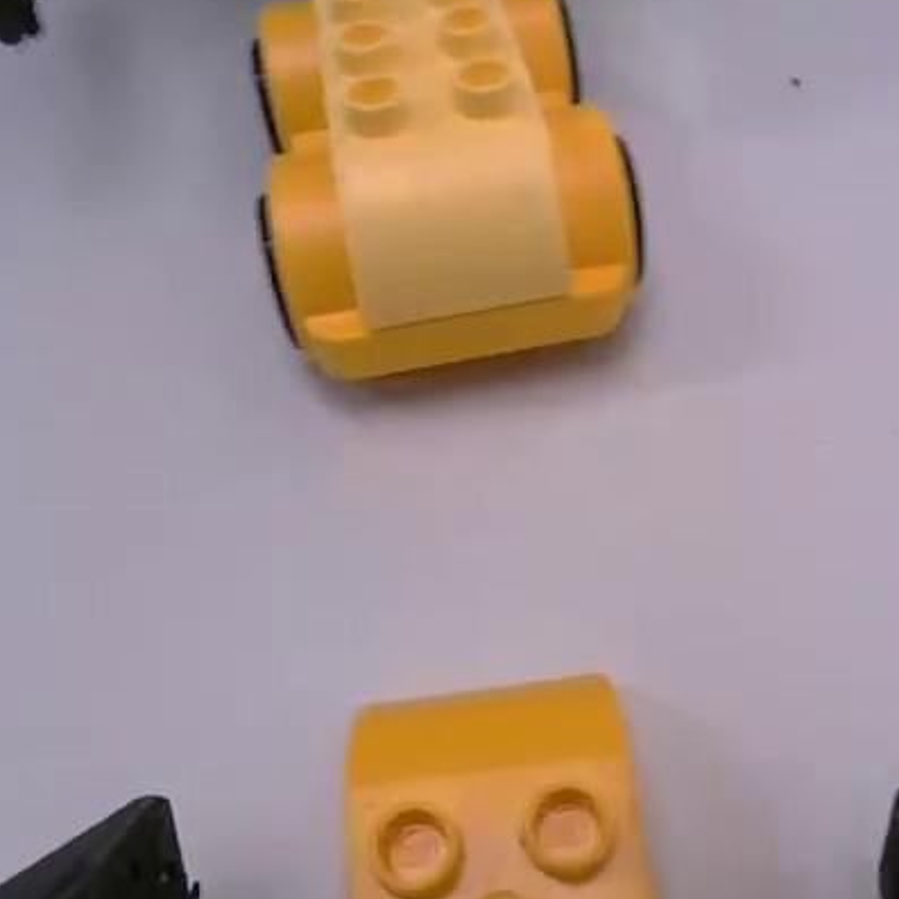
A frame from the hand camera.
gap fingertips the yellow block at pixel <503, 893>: 0.007 metres
